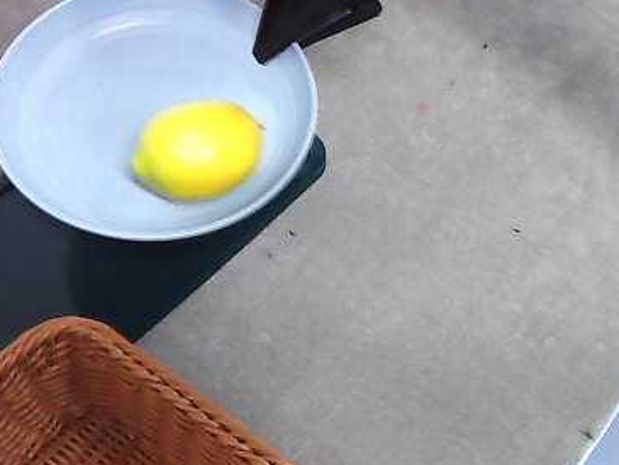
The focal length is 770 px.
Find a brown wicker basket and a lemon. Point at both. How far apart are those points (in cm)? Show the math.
Brown wicker basket: at (73, 423), depth ≈ 47.2 cm
Lemon: at (197, 148), depth ≈ 51.9 cm
Offset across the image ≈ 19.1 cm
Depth offset = 51.9 - 47.2 = 4.7 cm
Total distance = √(offset across the image² + depth offset²) = √(19.1² + 4.7²) = 19.7 cm
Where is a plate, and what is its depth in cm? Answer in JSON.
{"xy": [129, 50], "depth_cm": 59.4}
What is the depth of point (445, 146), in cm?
60.2
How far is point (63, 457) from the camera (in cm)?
46.2
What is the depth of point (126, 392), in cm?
45.0
